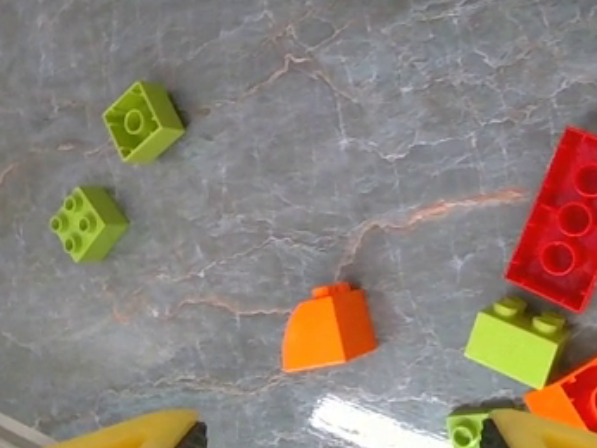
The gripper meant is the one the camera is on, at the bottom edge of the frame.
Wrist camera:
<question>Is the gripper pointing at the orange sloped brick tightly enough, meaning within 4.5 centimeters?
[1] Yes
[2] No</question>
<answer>2</answer>
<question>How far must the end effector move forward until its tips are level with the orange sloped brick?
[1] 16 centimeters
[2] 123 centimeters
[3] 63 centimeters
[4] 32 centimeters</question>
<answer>1</answer>
